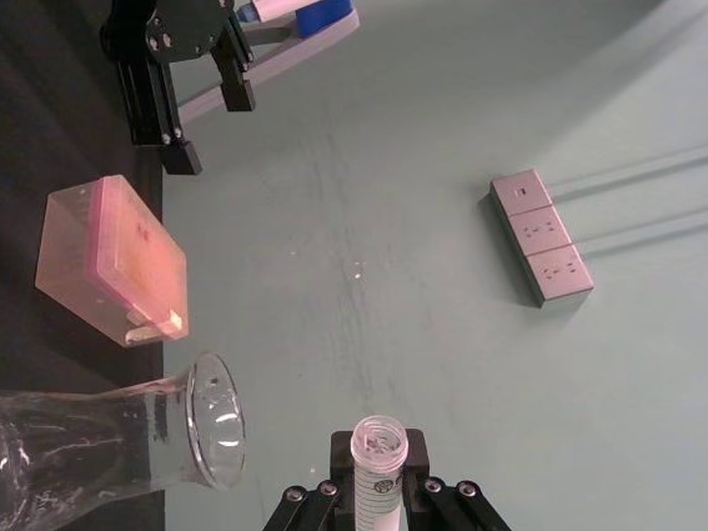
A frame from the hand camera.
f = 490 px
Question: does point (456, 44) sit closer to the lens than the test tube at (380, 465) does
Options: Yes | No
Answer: No

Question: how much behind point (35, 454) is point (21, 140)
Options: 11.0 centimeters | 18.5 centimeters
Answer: 18.5 centimeters

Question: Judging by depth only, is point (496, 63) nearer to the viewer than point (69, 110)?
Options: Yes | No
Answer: No

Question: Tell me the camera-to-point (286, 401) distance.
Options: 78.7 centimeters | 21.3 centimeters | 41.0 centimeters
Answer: 78.7 centimeters

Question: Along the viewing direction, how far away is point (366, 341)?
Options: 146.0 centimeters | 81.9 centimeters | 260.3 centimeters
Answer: 81.9 centimeters

